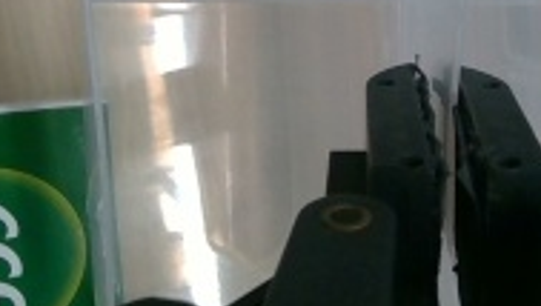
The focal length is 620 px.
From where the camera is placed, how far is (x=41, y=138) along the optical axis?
0.195 metres

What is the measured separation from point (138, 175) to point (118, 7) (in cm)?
7.3

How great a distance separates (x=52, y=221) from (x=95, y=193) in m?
0.014

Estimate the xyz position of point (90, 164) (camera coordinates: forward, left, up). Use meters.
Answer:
(0.202, 0.053, -0.003)

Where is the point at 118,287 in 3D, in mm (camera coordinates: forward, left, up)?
(281, 61, -55)

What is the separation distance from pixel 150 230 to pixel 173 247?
13 millimetres

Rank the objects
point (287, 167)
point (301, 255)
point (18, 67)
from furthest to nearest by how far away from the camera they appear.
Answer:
point (287, 167) > point (18, 67) > point (301, 255)

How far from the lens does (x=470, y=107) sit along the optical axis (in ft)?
0.298

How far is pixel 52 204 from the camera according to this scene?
0.198 meters

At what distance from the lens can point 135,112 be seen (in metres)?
0.281

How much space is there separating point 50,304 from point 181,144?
101mm

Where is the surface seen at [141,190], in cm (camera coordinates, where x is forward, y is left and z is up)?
(28.4, 5.4, -1.5)

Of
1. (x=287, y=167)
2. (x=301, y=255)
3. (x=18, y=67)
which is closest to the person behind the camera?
(x=301, y=255)

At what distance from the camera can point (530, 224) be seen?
0.244 feet

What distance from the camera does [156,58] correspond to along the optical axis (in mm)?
281

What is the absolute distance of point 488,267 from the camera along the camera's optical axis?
7.8cm

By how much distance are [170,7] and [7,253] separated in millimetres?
127

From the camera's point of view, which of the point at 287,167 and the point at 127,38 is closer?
the point at 127,38

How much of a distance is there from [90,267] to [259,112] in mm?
114

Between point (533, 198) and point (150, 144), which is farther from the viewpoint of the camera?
point (150, 144)

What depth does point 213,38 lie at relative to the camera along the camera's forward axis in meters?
0.285

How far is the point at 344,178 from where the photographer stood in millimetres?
92
